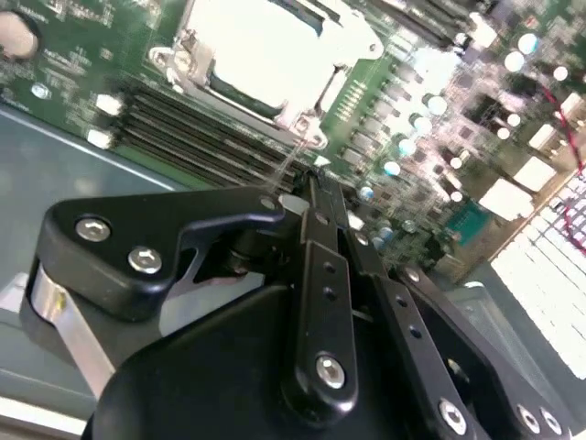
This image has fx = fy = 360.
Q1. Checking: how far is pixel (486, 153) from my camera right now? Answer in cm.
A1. 21.4 cm or so.

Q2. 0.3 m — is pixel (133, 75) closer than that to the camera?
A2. yes

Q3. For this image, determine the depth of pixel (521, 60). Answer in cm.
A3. Somewhere near 18.1 cm.

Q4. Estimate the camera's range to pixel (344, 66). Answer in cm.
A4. Around 18.8 cm.

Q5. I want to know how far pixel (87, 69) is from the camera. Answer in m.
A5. It's roughly 0.192 m from the lens.

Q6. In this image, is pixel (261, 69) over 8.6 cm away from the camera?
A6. yes

